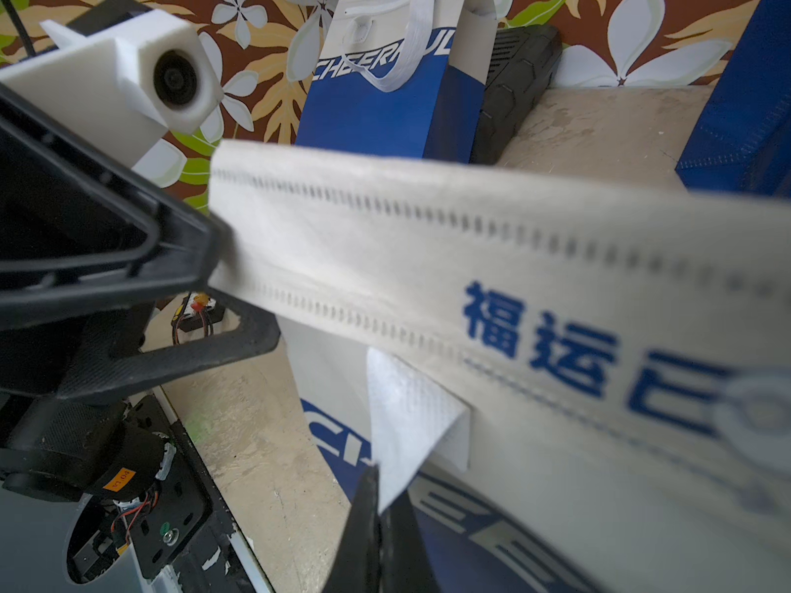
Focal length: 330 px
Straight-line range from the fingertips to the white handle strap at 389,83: 14.2 in.
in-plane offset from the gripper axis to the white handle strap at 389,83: 0.4 in to the right; 4.6 in up.
